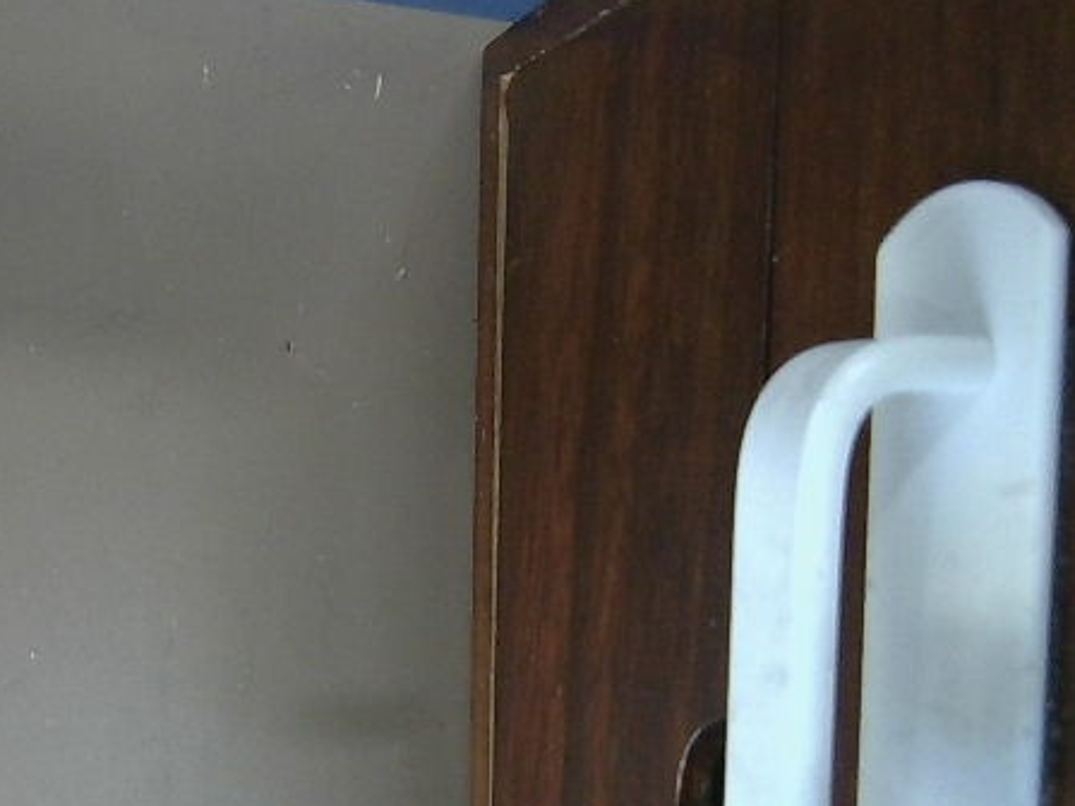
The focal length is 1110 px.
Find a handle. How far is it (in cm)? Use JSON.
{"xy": [956, 385], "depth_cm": 14.3}
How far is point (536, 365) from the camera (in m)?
0.27
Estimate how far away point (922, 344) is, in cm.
14.2
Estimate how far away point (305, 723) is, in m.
0.29
